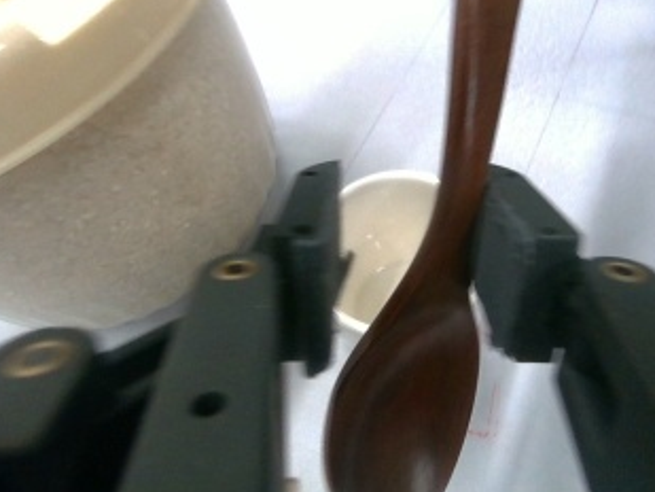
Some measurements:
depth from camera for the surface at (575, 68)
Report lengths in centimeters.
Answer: 25.8
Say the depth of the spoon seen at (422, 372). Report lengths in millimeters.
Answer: 102
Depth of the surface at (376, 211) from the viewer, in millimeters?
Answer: 179
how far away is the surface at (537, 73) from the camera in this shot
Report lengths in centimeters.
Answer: 26.2
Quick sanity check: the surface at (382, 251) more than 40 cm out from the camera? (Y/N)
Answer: N.
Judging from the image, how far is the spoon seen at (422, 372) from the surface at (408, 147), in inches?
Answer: 7.0
